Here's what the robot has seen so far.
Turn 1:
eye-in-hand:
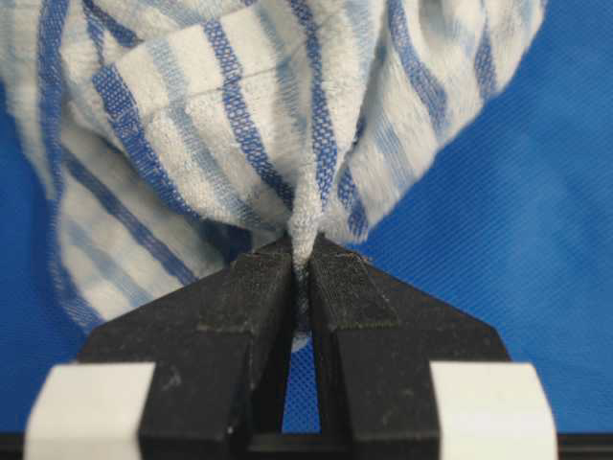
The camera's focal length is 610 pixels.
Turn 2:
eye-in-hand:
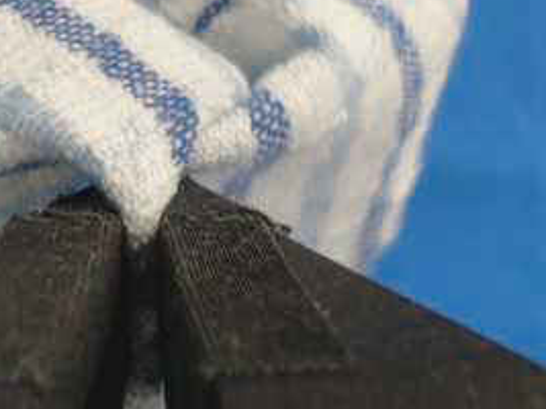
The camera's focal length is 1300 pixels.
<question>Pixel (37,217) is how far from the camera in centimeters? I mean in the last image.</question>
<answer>Depth: 13.8 cm.</answer>
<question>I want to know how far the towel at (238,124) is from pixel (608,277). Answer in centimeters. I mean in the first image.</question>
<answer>Somewhere around 10.3 cm.</answer>
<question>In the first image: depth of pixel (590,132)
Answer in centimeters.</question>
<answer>About 16.4 cm.</answer>
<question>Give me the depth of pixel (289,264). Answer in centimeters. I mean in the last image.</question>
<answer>It's roughly 12.1 cm from the lens.</answer>
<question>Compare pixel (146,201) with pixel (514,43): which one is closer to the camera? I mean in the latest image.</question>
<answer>The closer one is pixel (146,201).</answer>
